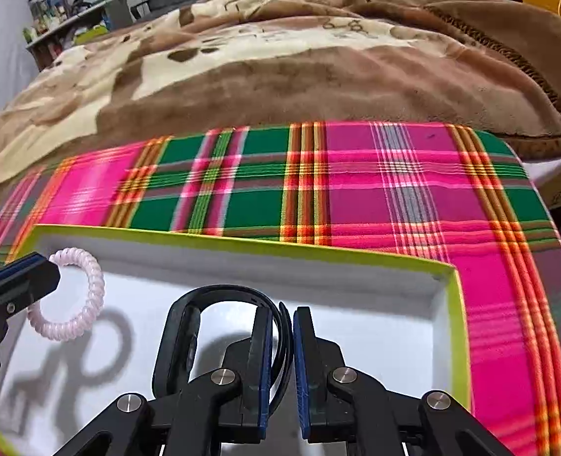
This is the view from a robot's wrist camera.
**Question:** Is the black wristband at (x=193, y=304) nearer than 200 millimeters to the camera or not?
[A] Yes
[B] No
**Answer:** [A]

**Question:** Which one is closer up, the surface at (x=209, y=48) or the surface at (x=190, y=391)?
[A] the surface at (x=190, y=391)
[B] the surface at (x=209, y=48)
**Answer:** [A]

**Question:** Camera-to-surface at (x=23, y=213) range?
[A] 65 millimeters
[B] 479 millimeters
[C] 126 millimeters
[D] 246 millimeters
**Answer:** [D]

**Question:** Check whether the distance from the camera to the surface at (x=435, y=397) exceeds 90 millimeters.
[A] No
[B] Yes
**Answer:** [A]

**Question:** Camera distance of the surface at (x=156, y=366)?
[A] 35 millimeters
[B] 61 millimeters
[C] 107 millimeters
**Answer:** [C]

